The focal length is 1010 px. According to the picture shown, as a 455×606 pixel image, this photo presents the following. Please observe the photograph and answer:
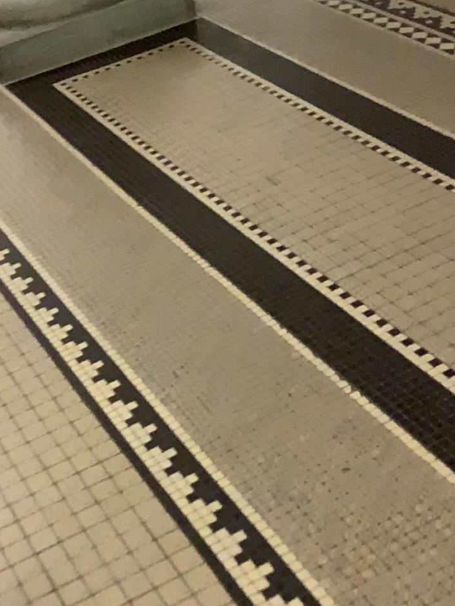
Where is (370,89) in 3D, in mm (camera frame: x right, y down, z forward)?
(393, -586, 2890)

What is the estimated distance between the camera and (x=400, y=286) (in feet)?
6.87

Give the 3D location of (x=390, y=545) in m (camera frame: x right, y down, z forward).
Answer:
(0.24, 0.37, 1.53)

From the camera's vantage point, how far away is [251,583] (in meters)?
1.50

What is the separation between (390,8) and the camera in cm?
341

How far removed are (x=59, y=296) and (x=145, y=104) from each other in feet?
3.22

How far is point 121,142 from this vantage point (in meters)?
2.81

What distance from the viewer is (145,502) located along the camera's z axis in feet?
5.50

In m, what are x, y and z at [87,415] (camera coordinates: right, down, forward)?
(-0.26, 0.21, 1.88)

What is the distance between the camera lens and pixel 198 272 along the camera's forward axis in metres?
2.23

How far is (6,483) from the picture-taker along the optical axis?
5.77ft

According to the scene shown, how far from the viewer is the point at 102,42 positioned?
3.40 metres

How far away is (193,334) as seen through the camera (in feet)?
6.69
